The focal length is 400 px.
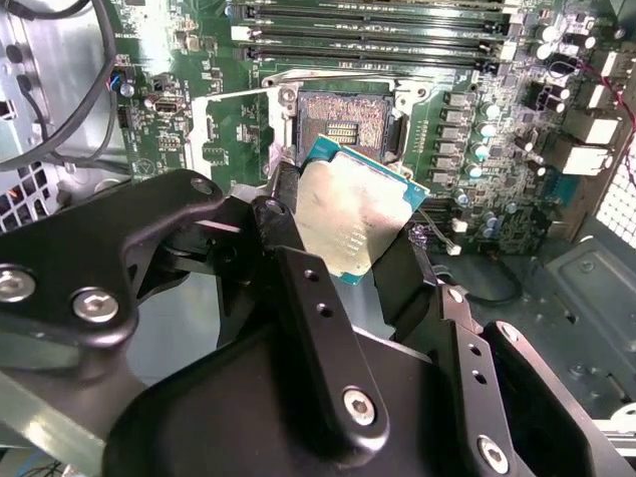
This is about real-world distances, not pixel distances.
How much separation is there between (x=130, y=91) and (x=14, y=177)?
0.09 metres

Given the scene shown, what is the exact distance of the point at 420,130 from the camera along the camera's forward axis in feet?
0.85

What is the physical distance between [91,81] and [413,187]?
22.7cm

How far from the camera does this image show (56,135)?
7.64 inches

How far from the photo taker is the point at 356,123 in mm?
253

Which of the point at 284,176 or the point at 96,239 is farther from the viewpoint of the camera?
the point at 284,176

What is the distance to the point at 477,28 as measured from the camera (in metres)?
0.22

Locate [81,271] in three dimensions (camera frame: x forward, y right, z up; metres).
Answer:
(0.065, -0.039, -0.005)

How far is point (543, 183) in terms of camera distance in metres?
0.28

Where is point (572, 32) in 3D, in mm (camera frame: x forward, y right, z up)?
(228, 148, 120)

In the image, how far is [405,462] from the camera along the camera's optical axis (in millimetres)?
65

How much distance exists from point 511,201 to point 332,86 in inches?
6.08

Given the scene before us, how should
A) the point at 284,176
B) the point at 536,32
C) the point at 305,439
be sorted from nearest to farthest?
the point at 305,439, the point at 284,176, the point at 536,32

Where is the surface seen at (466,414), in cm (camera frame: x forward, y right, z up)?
(7.2, 2.7, -3.2)

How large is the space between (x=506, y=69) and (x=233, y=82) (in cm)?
16.6

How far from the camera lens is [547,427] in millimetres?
90

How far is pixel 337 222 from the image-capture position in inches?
5.71

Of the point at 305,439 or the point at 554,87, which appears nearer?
the point at 305,439

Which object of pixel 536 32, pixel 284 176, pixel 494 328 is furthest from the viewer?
pixel 536 32

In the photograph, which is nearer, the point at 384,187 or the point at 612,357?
the point at 384,187

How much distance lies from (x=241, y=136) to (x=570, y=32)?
20.7cm

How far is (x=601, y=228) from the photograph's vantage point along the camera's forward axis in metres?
0.25

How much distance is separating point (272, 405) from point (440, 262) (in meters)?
0.26
